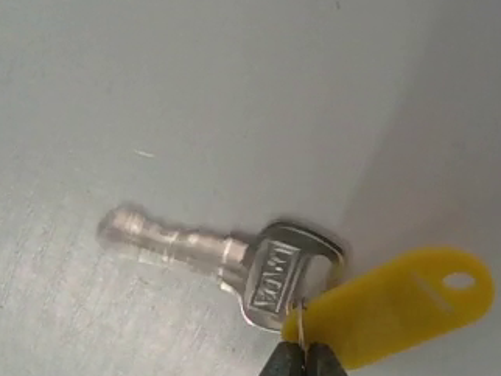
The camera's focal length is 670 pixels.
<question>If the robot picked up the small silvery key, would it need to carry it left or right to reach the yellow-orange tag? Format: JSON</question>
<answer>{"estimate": "right"}</answer>
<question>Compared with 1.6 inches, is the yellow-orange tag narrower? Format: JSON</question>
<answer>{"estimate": true}</answer>
